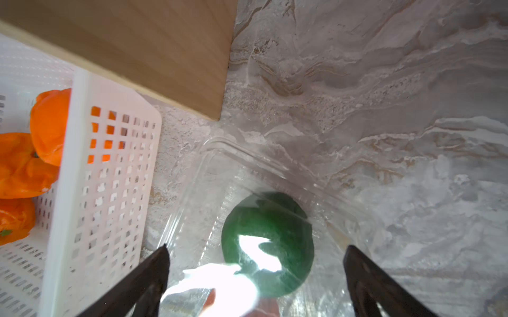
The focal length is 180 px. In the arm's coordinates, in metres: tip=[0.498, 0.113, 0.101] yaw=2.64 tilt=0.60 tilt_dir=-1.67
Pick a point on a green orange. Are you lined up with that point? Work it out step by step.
Green orange: pixel (289, 219)
Where the gripper would land, going straight down: (264, 240)
Offset right in the image ≈ 0.016 m
Offset up in the image ≈ 0.012 m
Image right, in the arm's axes = (cos(yaw), sin(yaw)) = (cos(2.64), sin(2.64)) = (-0.877, 0.481)
Image up, in the arm's axes = (-sin(yaw), cos(yaw)) = (-0.481, -0.877)
Move = offset right × image right + offset up × image up = 0.016 × (-0.877, 0.481) + 0.012 × (-0.481, -0.877) = (-0.020, -0.003) m
New position = tip + move = (0.498, 0.113) + (-0.020, -0.003) = (0.478, 0.110) m
Distance to move = √((-0.020)² + (-0.003)²) = 0.02022 m
Lined up (within 0.02 m)? 0.02022 ≥ 0.02, so no
